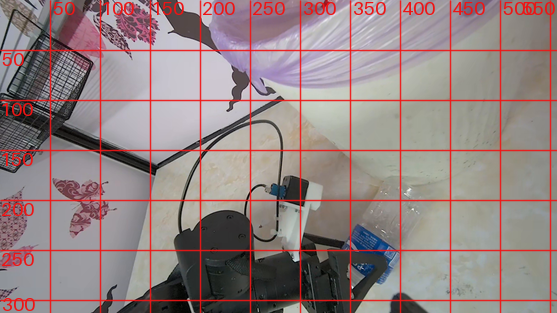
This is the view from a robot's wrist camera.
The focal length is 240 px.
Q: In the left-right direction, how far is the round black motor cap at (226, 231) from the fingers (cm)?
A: Left: 4 centimetres.
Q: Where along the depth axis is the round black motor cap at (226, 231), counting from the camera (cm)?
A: 23 centimetres.
